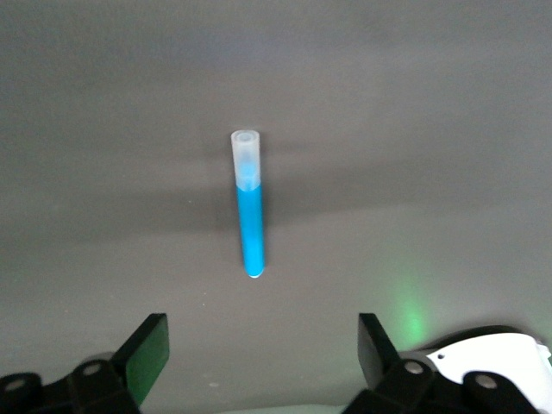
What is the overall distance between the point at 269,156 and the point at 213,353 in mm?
299

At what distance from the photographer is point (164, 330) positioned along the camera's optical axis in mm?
147

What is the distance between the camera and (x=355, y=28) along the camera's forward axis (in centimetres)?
15.9

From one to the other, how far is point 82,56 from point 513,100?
235 mm

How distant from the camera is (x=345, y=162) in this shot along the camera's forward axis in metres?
0.217

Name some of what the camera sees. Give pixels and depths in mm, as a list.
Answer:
- blue marker [250, 210]: 229 mm

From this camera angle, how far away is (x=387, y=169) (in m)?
0.223

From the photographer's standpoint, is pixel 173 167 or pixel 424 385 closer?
pixel 424 385

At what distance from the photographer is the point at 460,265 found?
0.310 meters

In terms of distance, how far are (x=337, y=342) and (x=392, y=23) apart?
35.9 cm

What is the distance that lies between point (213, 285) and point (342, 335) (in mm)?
185

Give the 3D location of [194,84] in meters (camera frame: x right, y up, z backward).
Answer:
(-0.044, 0.065, -0.173)

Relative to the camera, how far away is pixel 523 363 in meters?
0.380

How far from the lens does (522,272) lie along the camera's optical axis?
32.8 centimetres

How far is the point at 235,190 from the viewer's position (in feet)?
0.743

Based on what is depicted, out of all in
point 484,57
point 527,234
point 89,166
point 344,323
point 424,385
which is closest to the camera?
point 424,385

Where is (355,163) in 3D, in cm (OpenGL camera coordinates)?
(5.0, 2.9, -21.8)

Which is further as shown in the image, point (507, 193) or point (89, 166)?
point (507, 193)
